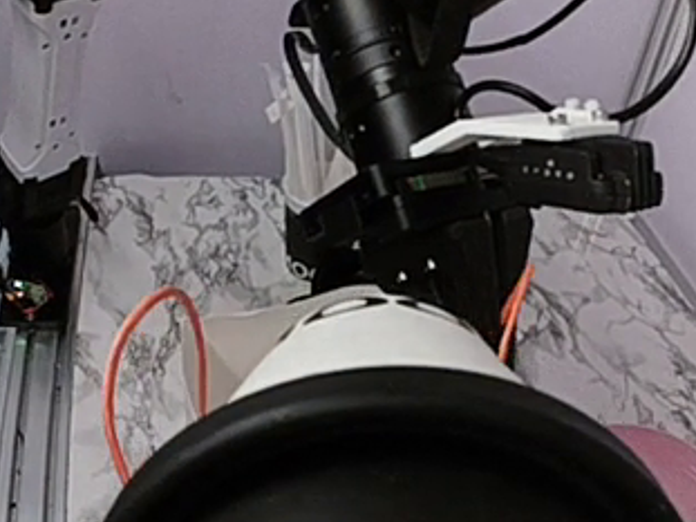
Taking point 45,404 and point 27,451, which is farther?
point 45,404

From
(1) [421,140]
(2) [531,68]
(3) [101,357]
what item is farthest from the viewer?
(2) [531,68]

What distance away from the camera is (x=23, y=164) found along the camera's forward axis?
2.111 feet

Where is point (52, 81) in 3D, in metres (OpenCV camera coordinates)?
(-0.235, -0.144, 0.575)

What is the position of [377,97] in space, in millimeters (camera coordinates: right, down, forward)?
(12, -68, 319)

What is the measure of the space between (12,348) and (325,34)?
492 millimetres

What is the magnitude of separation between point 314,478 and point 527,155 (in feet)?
0.68

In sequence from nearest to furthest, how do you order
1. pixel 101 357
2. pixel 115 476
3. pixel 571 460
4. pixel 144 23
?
pixel 571 460 → pixel 115 476 → pixel 101 357 → pixel 144 23

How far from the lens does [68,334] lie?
0.70 m

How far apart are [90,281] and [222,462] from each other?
727mm

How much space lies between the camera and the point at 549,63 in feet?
3.28

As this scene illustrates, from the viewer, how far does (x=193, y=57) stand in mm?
905

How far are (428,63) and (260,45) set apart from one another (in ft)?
2.09

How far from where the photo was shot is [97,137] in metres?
0.94

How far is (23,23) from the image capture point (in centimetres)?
53.5

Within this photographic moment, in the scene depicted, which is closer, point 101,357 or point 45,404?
point 45,404

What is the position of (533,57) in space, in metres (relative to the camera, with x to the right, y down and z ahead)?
(0.245, -0.275, 0.990)

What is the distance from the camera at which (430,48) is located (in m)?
0.31

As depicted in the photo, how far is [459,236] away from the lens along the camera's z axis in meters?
0.30

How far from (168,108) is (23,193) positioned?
31.9 cm

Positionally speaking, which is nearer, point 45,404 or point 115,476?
point 115,476

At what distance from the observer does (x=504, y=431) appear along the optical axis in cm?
8.1

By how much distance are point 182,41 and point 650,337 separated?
2.112 feet
